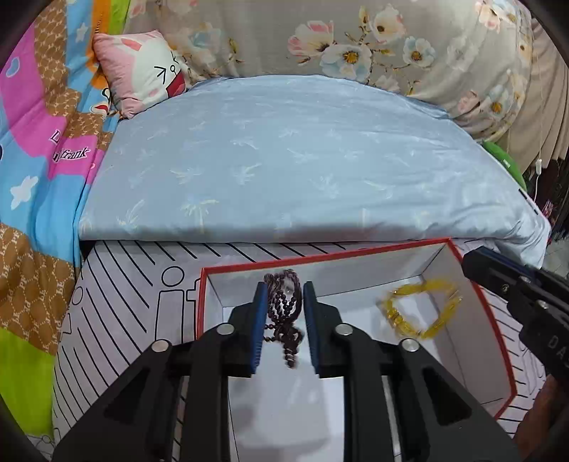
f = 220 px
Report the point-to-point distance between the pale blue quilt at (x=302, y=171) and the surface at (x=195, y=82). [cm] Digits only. 79.3
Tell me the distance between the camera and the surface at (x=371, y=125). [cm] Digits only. 45.9
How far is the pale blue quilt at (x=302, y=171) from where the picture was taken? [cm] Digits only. 28.4
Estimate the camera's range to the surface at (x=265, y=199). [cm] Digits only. 23.8
